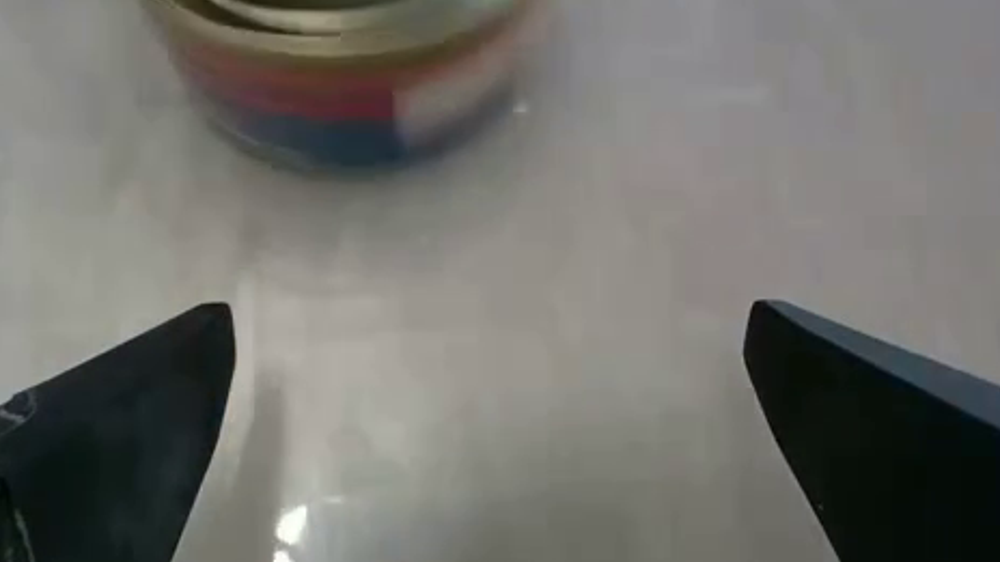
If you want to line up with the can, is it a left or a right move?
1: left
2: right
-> 1
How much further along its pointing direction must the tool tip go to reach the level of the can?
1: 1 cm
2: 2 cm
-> 2
